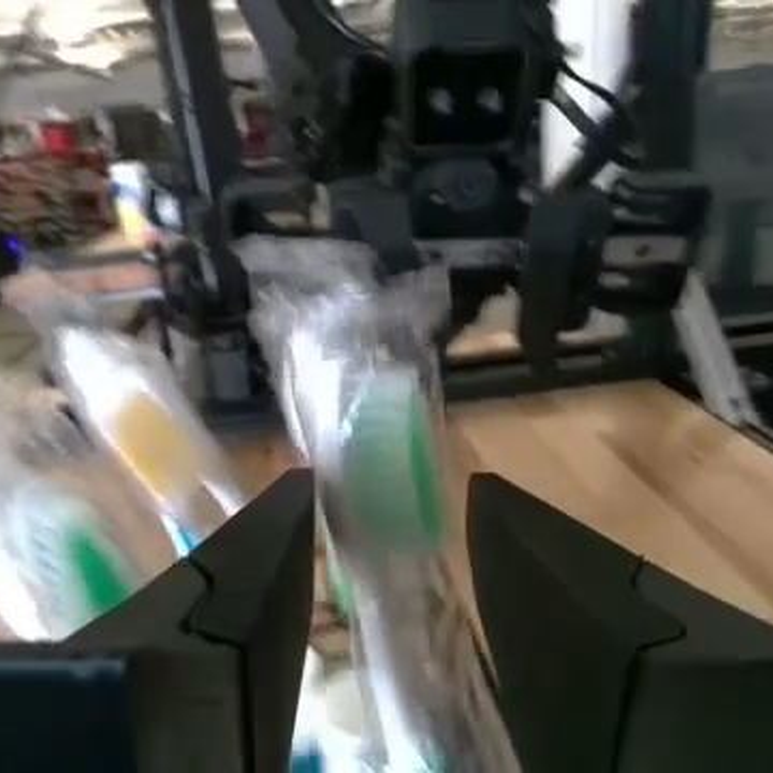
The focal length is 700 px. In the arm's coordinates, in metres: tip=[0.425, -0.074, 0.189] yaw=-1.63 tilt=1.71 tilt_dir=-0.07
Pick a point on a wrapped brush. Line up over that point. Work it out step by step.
Wrapped brush: at (370, 439)
Where the gripper would land: (406, 684)
Gap right in the picture ≈ -0.003 m
Gap up in the picture ≈ 0.010 m
Picture right, in the arm's axes = (cos(yaw), sin(yaw)) = (cos(-1.63), sin(-1.63)) = (-0.059, -0.998)
Picture up, in the arm's axes = (-sin(yaw), cos(yaw)) = (0.998, -0.059)
Move = gap right × picture right + gap up × picture up = -0.003 × (-0.059, -0.998) + 0.010 × (0.998, -0.059) = (0.010, 0.002) m
Goal = tip + move = (0.425, -0.074) + (0.010, 0.002) = (0.435, -0.072) m
Distance to move = √(0.010² + 0.002²) = 0.010 m
Lined up to begin with (within 0.02 m)? 0.010 < 0.02, so yes
